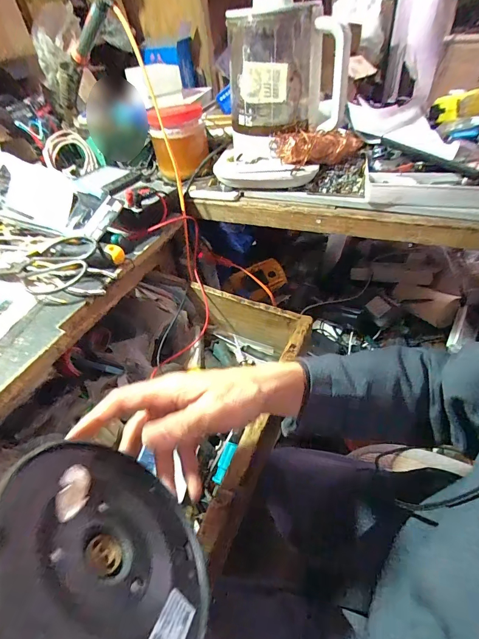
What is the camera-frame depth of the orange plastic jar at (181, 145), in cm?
62.2
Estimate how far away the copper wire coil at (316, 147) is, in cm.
54.3
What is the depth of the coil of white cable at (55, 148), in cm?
64.6
